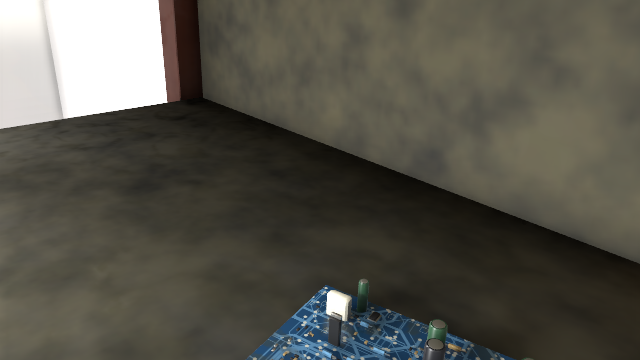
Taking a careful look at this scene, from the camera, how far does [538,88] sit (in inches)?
13.67

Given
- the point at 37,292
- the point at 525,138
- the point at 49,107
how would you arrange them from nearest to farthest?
the point at 37,292 → the point at 525,138 → the point at 49,107

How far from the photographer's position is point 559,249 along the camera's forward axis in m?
0.34

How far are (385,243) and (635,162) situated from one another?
0.17m

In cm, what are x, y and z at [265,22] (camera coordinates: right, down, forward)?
(-6.0, -17.4, 54.9)

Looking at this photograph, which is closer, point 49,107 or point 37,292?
point 37,292

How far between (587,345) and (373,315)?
0.355 feet

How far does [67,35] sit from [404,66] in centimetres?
91.3

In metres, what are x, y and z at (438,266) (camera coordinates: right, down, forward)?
(0.075, 0.055, 0.313)

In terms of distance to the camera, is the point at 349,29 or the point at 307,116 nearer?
the point at 349,29

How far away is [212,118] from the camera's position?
23.40 inches

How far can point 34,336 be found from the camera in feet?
0.80

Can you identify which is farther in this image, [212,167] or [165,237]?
[212,167]

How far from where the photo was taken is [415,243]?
1.111ft

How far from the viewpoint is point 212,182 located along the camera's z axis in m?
0.42

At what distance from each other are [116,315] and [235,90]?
410 millimetres

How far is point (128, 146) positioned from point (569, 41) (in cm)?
39.7

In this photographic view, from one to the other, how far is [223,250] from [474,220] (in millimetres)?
187

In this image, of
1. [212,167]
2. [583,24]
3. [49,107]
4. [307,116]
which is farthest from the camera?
[49,107]

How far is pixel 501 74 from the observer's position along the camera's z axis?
14.35 inches

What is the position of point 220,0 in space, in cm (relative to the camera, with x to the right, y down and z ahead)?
(-12.1, -21.7, 60.2)

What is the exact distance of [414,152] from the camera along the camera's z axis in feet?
1.45

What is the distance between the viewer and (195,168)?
1.471 ft
